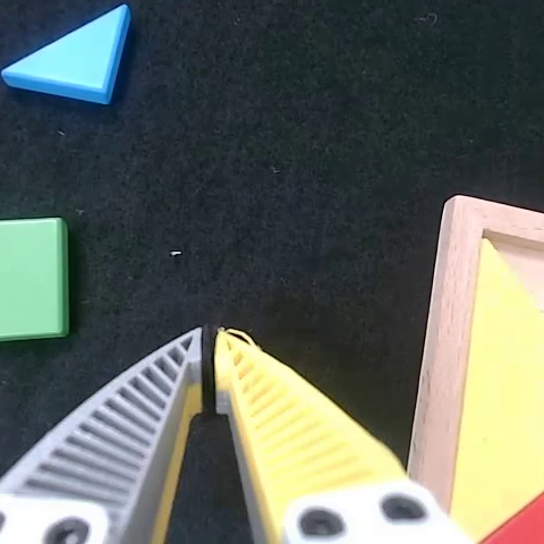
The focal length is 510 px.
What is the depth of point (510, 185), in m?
0.176
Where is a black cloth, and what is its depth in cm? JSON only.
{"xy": [283, 142], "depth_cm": 17.5}
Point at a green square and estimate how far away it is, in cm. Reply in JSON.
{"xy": [1, 286], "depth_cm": 15.0}
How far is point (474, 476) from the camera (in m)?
0.152
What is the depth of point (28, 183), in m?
0.166
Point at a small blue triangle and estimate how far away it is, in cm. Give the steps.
Position in the image: (77, 67)
Edge pixels: (62, 38), (97, 102)
Size in pixels = sqrt((97 - 62)^2 + (102 - 38)^2) = 73 px
Actual size ≈ 2.5 cm
Distance = focal length * actual size / size in pixels = 510 * 2.5 / 73 = 17.5 cm
